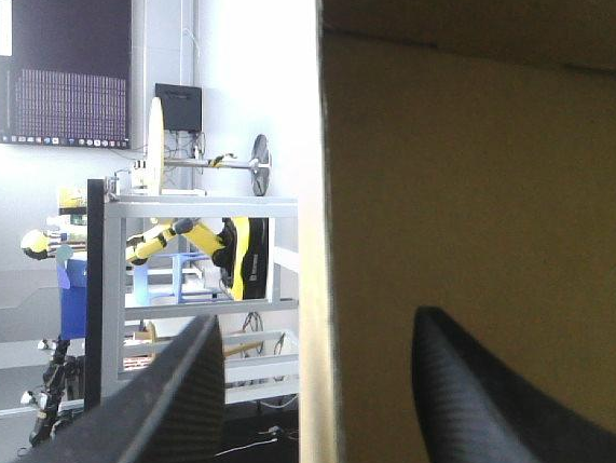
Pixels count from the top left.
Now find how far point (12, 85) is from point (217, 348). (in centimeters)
~563.8 centimeters

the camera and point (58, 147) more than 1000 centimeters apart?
No.

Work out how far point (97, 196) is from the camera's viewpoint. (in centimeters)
It's roughly 161.2 centimeters from the lens.

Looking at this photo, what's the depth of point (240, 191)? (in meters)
About 3.976 meters from the camera.

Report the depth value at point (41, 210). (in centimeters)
506.1 centimeters from the camera.

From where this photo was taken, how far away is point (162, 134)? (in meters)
Approximately 3.212 meters.

